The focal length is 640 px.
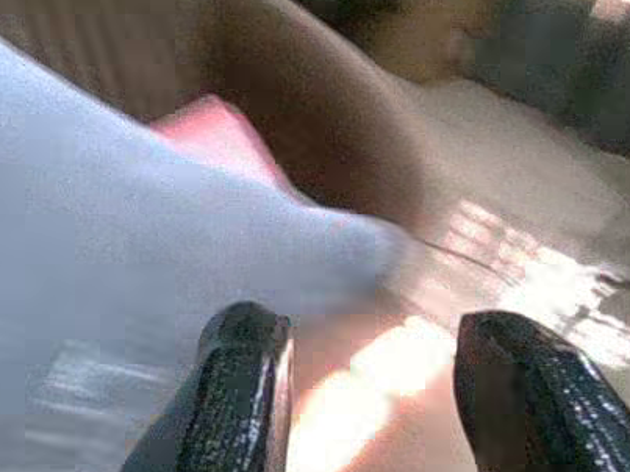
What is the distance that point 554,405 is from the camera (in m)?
0.068

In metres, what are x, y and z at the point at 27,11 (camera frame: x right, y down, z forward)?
(-0.271, -0.210, 0.620)

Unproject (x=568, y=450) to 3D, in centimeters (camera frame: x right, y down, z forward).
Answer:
(2.6, 2.2, 6.3)

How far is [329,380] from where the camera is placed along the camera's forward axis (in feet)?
1.957

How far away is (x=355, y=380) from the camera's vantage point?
610 mm

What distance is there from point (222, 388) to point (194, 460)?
0.011m

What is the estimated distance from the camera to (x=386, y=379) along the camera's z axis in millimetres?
630

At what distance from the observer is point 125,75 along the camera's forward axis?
26.96 inches

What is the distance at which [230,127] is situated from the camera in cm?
67.1

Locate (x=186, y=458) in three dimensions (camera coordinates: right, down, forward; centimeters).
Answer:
(-1.2, 2.2, 6.0)

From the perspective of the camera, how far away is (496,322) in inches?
3.54

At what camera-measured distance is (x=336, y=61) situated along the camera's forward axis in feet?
2.370

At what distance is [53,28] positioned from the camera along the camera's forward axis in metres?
0.637
